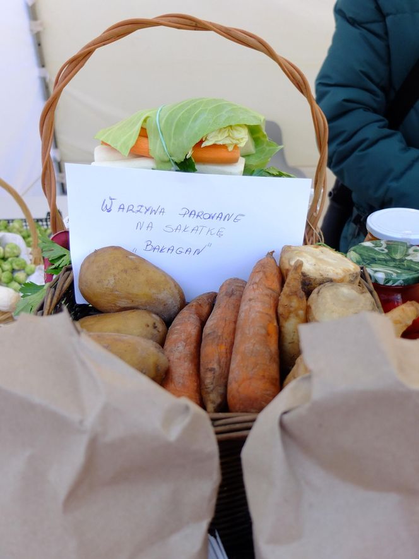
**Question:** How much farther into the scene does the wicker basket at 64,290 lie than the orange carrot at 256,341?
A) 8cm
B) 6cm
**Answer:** A

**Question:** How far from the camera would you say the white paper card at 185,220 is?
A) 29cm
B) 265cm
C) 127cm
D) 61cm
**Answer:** D

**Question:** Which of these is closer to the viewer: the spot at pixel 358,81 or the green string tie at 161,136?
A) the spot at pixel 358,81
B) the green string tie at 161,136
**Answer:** B

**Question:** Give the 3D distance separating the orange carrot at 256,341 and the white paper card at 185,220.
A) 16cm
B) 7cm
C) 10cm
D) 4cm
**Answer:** A

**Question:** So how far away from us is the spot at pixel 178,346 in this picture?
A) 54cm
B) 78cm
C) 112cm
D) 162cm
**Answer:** A

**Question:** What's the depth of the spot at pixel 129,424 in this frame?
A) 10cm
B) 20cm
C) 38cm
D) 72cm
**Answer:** C

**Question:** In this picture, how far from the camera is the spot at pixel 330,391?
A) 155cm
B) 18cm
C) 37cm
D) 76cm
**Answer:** C

